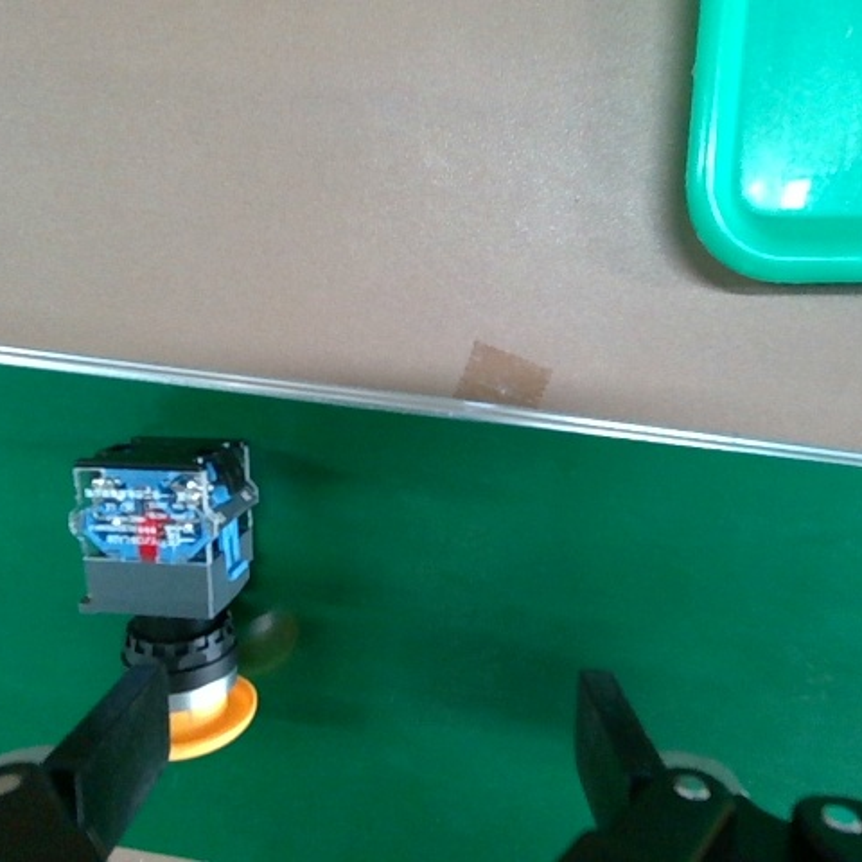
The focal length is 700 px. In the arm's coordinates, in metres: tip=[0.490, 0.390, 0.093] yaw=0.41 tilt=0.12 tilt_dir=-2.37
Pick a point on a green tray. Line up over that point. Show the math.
Green tray: at (843, 135)
Going straight down, the gripper lands at: (399, 630)
Offset right in the picture ≈ 0.136 m
Offset up in the picture ≈ 0.143 m
Picture right, in the arm's axes = (cos(yaw), sin(yaw)) = (cos(0.41), sin(0.41)) = (0.917, 0.399)
Picture up, in the arm's axes = (-sin(yaw), cos(yaw)) = (-0.399, 0.917)
Move = offset right × picture right + offset up × picture up = 0.136 × (0.917, 0.399) + 0.143 × (-0.399, 0.917) = (0.068, 0.185) m
Goal = tip + move = (0.490, 0.390) + (0.068, 0.185) = (0.558, 0.575) m
Distance to move = √(0.068² + 0.185²) = 0.197 m
Already lined up (within 0.02 m)? 0.197 ≥ 0.02, so no
